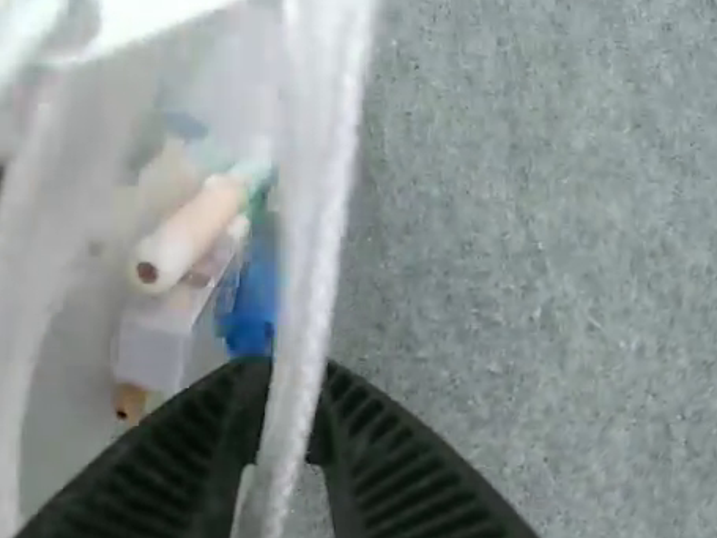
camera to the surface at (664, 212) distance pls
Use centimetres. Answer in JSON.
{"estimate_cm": 35.3}
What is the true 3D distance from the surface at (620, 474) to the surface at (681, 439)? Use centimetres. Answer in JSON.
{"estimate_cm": 3.7}
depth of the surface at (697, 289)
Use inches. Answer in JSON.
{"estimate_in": 14.1}
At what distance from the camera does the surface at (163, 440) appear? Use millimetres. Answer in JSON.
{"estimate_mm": 107}
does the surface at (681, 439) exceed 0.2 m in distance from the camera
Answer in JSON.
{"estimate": true}
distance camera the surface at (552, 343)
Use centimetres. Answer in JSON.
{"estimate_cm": 33.4}
